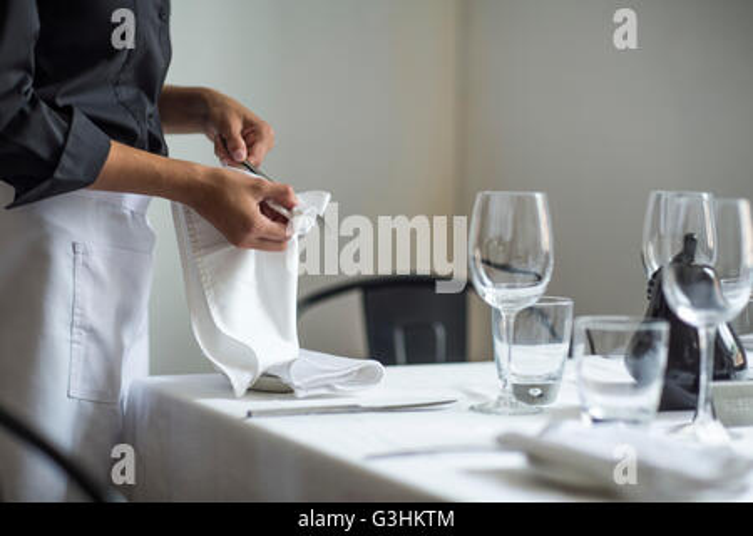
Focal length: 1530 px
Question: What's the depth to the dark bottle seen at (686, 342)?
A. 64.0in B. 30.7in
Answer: A

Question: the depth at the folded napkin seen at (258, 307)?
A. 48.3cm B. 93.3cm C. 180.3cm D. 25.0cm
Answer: C

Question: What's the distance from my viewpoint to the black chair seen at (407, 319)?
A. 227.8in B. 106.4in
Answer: B

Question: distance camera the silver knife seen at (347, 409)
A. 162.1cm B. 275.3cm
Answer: A

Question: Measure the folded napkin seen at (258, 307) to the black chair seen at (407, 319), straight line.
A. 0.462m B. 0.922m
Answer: B

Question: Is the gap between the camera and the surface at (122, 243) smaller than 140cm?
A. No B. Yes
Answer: A

